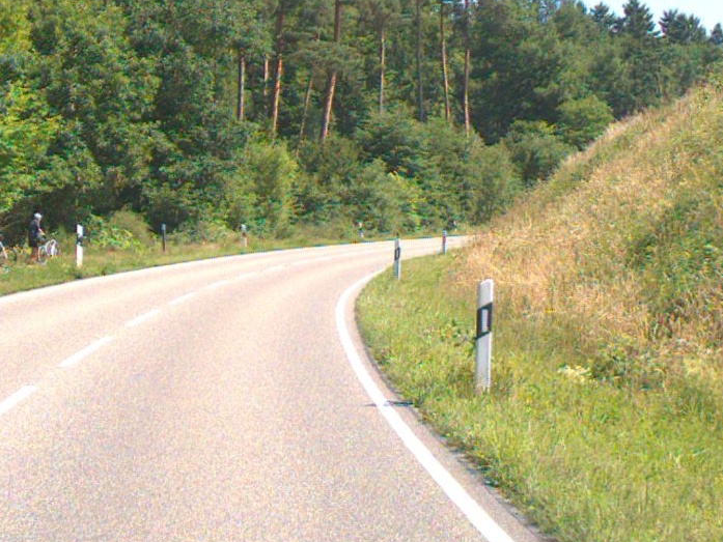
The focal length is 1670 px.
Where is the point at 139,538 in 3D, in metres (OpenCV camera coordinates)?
(-1.05, 1.21, 7.92)

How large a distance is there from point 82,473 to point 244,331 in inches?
474

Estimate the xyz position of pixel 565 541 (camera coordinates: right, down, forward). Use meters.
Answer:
(0.97, 1.24, 8.28)

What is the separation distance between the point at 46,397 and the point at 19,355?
12.5 feet

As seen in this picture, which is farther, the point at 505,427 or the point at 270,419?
the point at 270,419

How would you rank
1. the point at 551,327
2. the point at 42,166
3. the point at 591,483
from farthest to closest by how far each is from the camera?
1. the point at 42,166
2. the point at 551,327
3. the point at 591,483

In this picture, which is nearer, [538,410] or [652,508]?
[652,508]

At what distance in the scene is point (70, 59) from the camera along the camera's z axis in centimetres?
6721

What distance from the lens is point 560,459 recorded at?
9.87 meters

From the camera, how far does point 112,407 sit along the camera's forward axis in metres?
13.0

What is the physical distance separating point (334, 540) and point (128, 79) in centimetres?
6082

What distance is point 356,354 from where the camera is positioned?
61.7ft

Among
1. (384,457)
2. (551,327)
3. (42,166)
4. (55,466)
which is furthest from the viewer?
(42,166)

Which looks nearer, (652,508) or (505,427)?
(652,508)

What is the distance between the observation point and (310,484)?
9.67 metres

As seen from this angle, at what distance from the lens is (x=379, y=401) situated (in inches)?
559

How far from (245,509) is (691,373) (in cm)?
536

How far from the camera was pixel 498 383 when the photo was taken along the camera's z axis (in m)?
14.3

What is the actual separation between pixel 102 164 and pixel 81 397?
55.5 m

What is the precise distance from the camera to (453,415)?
1262 cm

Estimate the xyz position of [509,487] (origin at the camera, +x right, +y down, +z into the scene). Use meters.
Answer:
(0.84, 1.19, 9.84)

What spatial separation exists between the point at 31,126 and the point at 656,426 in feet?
163

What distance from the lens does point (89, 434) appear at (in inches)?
449
